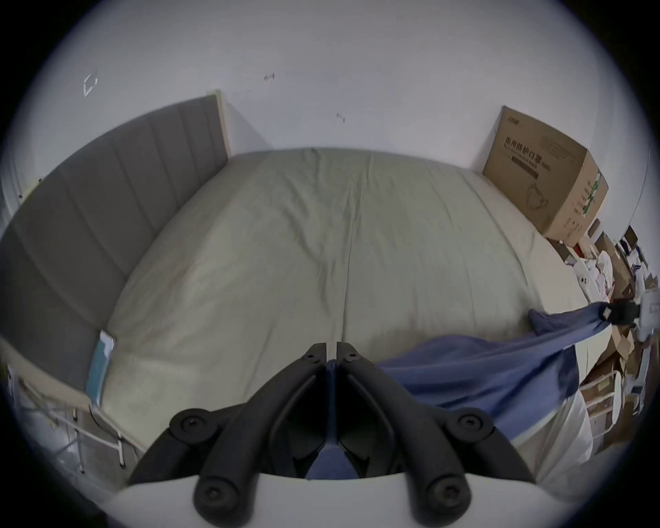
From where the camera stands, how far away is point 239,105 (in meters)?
0.682

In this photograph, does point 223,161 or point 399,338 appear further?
point 223,161

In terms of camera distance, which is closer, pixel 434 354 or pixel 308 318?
pixel 434 354

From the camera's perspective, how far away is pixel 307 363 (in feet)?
0.278

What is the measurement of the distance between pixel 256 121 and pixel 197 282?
87.6cm

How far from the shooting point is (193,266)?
35.3cm

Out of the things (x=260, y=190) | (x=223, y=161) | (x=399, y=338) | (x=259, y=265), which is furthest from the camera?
(x=223, y=161)

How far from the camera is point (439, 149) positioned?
85.5cm

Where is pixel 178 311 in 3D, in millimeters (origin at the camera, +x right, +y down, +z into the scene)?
(-277, 85, 283)

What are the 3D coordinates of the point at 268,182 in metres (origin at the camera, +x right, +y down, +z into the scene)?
(-0.206, -0.275, 0.597)

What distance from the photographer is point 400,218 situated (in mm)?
474

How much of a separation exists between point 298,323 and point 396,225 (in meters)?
0.330

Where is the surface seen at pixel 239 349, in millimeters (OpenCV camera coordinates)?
(-133, 124, 252)

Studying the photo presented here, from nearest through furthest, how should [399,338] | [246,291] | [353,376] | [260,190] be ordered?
[353,376] < [399,338] < [246,291] < [260,190]

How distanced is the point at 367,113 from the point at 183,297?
1023 millimetres

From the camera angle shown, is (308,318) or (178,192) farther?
(178,192)

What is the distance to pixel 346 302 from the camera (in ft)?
1.029

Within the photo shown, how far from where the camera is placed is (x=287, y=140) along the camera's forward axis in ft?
2.800

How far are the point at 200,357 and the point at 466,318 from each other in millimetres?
454

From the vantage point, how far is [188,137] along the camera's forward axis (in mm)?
486

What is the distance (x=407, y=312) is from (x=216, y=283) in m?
0.345

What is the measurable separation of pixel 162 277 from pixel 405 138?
3.760 feet

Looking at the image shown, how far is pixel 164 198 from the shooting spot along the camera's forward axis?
44.4cm
